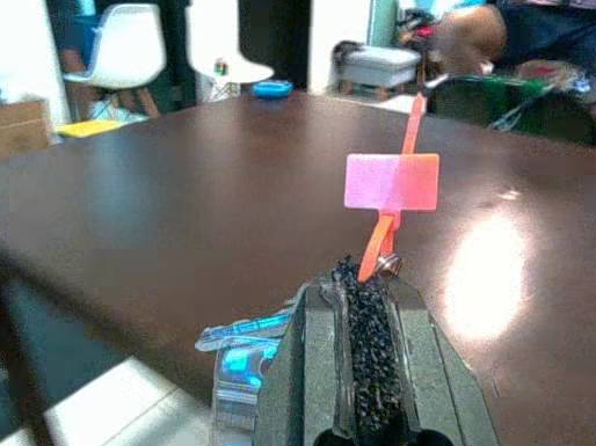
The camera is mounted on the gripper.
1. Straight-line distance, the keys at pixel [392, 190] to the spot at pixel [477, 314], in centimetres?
27.5
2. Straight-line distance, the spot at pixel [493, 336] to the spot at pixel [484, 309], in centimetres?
3.1
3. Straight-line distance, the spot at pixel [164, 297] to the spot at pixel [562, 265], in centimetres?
35.1
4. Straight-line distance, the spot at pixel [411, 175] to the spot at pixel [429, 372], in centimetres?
5.6
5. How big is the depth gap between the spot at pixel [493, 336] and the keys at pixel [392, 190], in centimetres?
21.6
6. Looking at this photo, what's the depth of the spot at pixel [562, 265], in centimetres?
42.4
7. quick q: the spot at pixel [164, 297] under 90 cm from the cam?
yes
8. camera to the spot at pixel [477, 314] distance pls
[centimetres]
35.6
